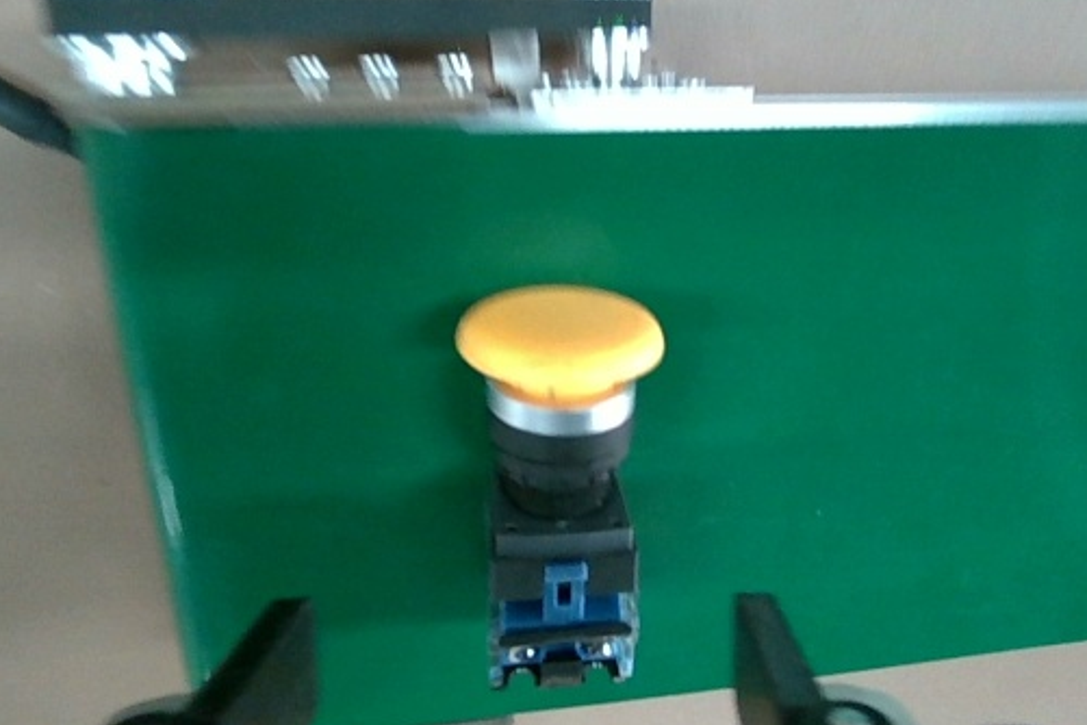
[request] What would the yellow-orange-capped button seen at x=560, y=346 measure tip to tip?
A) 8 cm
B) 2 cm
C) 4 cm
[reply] C
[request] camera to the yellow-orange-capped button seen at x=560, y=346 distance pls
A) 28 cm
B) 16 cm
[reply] B
